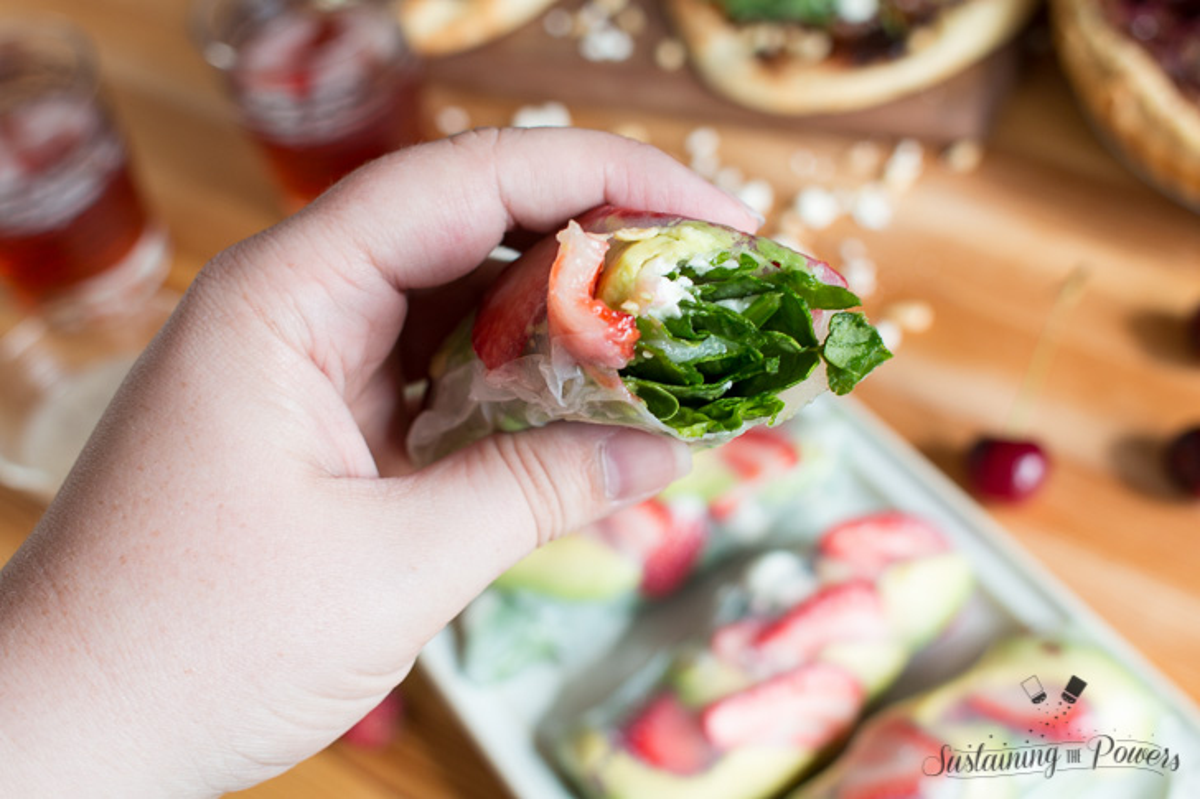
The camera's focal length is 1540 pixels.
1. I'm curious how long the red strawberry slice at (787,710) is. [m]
0.040
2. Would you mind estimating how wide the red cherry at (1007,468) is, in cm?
2.3
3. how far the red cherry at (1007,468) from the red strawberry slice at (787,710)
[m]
0.100
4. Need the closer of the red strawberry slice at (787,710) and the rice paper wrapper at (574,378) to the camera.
rice paper wrapper
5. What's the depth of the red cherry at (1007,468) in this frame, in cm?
42.7
